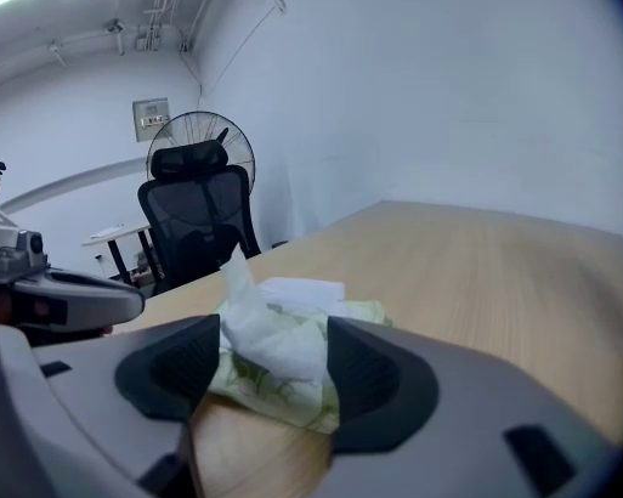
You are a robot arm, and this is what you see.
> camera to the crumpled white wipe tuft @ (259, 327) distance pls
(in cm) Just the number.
11.8
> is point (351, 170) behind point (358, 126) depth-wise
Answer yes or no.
Yes.
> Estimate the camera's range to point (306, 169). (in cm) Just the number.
105.0
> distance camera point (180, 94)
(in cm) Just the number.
146.2
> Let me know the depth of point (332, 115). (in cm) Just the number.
79.6
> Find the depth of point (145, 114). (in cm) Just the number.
126.6
